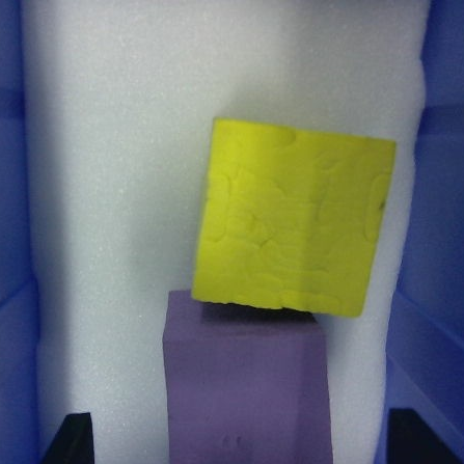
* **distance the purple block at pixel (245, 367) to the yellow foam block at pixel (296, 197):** 6 cm
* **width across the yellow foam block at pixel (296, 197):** 6 cm
